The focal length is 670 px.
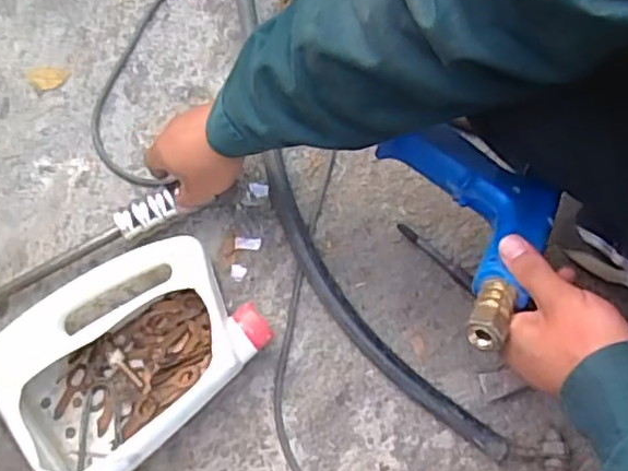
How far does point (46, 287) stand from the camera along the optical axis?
2.314 ft

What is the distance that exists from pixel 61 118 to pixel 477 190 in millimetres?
477

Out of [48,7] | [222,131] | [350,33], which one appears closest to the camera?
[350,33]

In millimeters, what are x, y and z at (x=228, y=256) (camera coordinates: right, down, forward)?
(-90, 20, 711)

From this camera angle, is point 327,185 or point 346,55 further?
point 327,185

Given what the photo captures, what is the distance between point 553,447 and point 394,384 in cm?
15.7

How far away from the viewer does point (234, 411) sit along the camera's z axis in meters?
0.678

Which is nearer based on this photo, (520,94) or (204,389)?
(520,94)

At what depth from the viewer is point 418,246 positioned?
71.1 cm

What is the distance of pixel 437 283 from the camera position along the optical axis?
0.709 m

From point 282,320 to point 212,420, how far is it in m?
0.116

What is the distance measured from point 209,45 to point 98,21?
13.8 cm

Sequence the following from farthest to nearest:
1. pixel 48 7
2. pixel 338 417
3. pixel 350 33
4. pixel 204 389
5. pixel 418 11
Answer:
pixel 48 7
pixel 338 417
pixel 204 389
pixel 350 33
pixel 418 11

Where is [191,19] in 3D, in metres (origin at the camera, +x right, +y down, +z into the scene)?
(-0.145, -0.257, 0.764)

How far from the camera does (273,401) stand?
2.253ft

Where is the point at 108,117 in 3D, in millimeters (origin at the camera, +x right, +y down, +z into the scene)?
(-234, -135, 745)

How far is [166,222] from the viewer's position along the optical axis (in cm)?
70.4

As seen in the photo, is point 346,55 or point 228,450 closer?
point 346,55

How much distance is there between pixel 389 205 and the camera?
726 millimetres

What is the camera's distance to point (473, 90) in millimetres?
404

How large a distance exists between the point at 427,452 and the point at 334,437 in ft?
0.298

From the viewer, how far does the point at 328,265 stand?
2.330 ft

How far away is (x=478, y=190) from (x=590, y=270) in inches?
9.39
